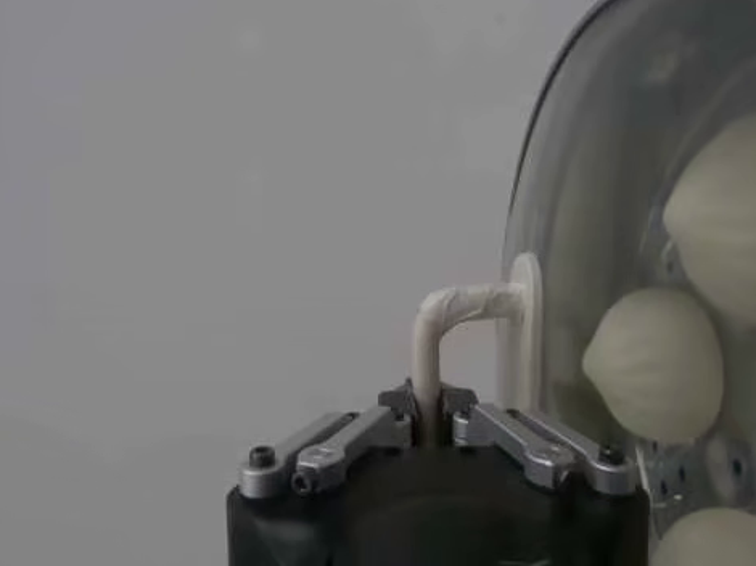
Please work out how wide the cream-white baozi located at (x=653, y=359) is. Roughly 0.060 m.
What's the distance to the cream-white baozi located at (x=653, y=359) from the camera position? I'd say 0.248 m.
